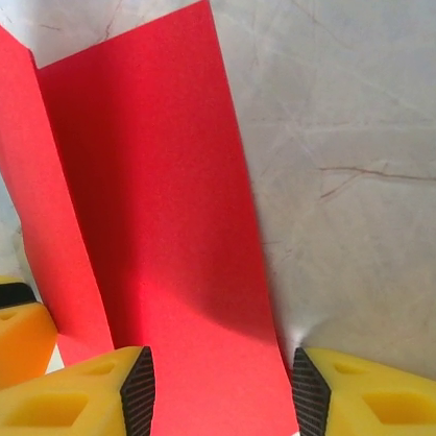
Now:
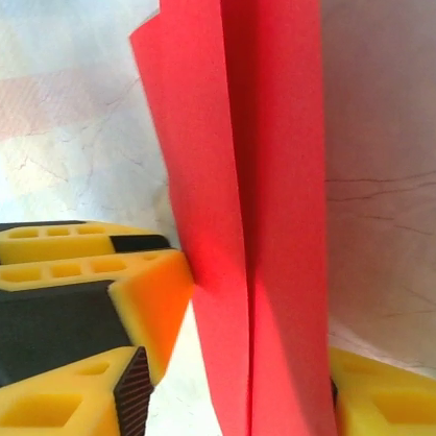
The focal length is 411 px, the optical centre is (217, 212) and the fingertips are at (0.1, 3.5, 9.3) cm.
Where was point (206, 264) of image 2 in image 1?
[70, 315]
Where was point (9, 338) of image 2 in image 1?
out of view
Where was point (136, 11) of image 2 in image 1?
out of view
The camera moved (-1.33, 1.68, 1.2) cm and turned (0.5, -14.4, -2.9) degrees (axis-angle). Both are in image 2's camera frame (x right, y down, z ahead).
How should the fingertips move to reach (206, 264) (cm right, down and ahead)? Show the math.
Same point in image 1: (70, 315)
Lens distortion: small
Without the rotation = (70, 315) rotated by (-0.5, 14.4, 2.9) degrees = (174, 308)
Parallax in y = 308 - 264 = 44 px
Pixels from centre = 308 - 212 = 96 px
Depth = (focal length · move down - pixels from centre · move ahead) / parallax = (411 · 1.68 - 96 · 1.2) / 44 = (690.48 - 115.2) / 44 = 575.28 / 44 = 13.1 cm
Right of the camera = (x - centre x) · depth / focal length = (206 - 217) · 13.1 / 411 = -0.4 cm
Down from the camera = (y - centre y) · depth / focal length = (264 - 212) · 13.1 / 411 = 1.7 cm
Offset = (right, down, depth) - fingertips = (-0.4, 1.7, 13.1) - (0.1, 3.5, 9.3) = (-0.5, -1.8, 3.8) cm
Would the fingertips close on that exact spot? no
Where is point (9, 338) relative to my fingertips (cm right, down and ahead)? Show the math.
Same point in image 1: out of view, so can't triangulate
Depth ≈ 9.6 cm
Right of the camera = (x - centre x) · depth / focal length = (9 - 217) · 9.6 / 411 = -4.9 cm
Down from the camera = (y - centre y) · depth / focal length = (338 - 212) · 9.6 / 411 = 2.9 cm
Offset = (right, down, depth) - fingertips = (-4.9, 2.9, 9.6) - (0.1, 3.5, 9.3) = (-5.0, -0.6, 0.3) cm
Would the fingertips close on that exact spot? no
